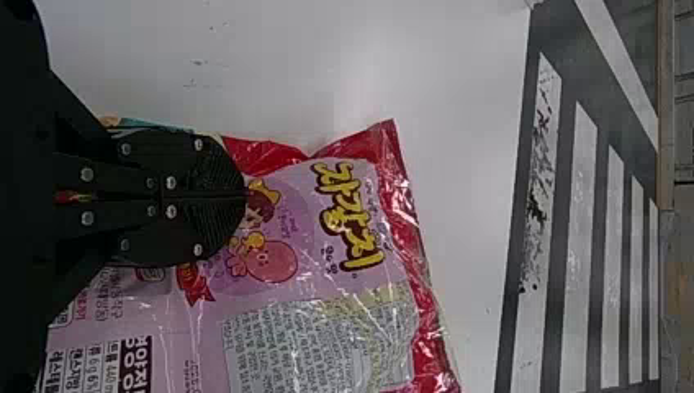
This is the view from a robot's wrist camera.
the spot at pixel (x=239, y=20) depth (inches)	8.9
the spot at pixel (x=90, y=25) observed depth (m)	0.179
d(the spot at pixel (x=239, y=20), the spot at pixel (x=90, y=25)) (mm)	81
